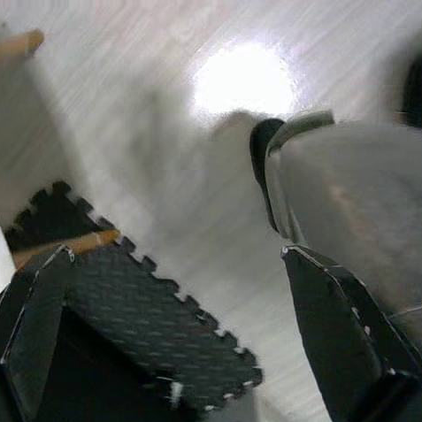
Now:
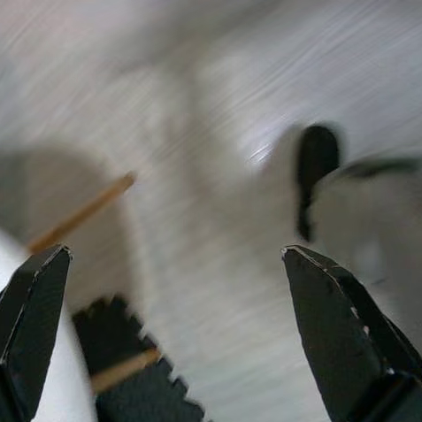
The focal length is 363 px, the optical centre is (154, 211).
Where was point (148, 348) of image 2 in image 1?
[104, 229]
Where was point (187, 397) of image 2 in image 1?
[156, 273]
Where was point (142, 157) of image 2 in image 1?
[48, 12]
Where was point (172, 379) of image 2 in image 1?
[137, 257]
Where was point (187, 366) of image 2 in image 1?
[147, 241]
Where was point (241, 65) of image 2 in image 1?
out of view
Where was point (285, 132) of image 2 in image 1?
out of view
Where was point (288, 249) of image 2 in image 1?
on the gripper
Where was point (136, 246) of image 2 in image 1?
[64, 116]
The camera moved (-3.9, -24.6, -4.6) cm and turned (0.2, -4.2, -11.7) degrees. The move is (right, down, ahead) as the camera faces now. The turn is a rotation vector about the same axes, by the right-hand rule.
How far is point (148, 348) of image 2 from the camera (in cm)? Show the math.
In image 1: (104, 229)
Lens distortion: small
Corrected for the turn = (104, 229) rotated by (-0.2, 4.2, 11.7) degrees = (128, 222)
Parallax in y = 222 - 348 = -126 px
Pixels from centre = 222 - 211 = 11 px
Depth = (focal length * move down - pixels from centre * move ahead) / parallax = (363 * (-24.6) - 11 * (-4.6)) / (-126) = (-8929.8 - (-50.6)) / (-126) = -8879.2 / (-126) = 70.5 cm
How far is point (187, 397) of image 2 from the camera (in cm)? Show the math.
In image 1: (156, 273)
Lens distortion: small
Corrected for the turn = (156, 273) rotated by (-0.2, 4.2, 11.7) degrees = (170, 276)
Parallax in y = 276 - 397 = -121 px
Pixels from centre = 276 - 211 = 65 px
Depth = (focal length * move down - pixels from centre * move ahead) / parallax = (363 * (-24.6) - 65 * (-4.6)) / (-121) = (-8929.8 - (-299)) / (-121) = -8630.8 / (-121) = 71.3 cm
